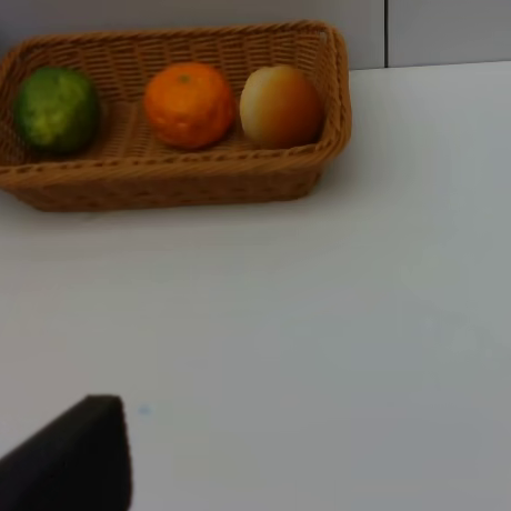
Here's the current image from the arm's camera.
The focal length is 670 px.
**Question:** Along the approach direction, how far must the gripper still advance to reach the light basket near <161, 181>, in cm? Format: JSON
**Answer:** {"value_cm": 38.6}

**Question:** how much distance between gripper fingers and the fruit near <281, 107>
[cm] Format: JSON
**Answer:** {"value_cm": 43.3}

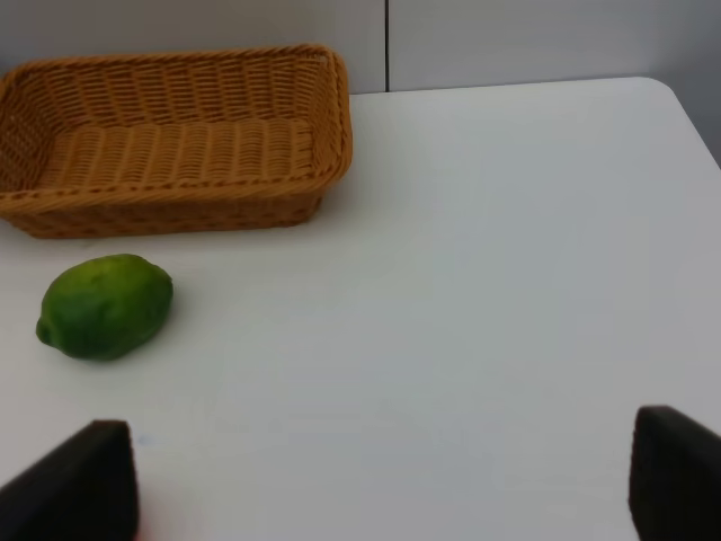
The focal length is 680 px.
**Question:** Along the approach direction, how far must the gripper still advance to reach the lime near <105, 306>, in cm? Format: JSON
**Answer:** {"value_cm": 29.5}

